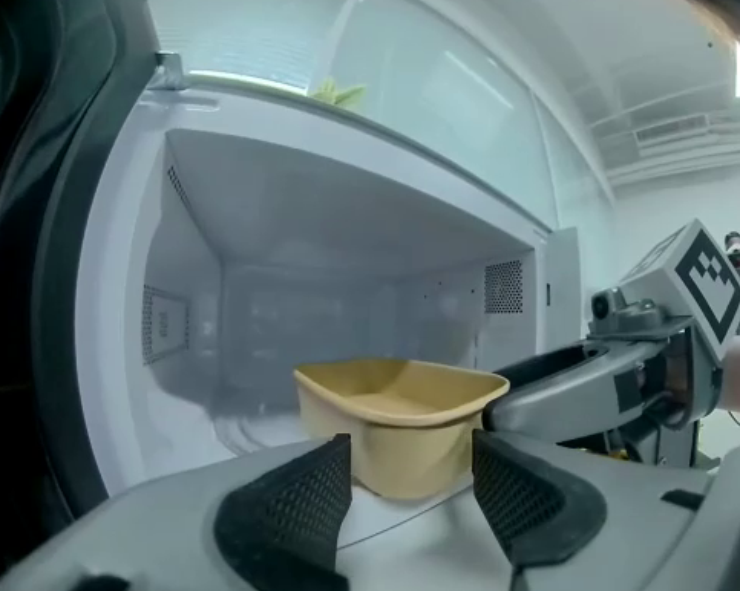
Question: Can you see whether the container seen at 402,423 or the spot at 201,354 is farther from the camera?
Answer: spot at 201,354

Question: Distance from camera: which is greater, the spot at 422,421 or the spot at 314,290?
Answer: spot at 314,290

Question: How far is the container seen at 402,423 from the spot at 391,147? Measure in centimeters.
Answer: 13.6

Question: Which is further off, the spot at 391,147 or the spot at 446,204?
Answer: spot at 446,204

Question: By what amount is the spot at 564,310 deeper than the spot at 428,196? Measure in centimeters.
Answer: 5.7

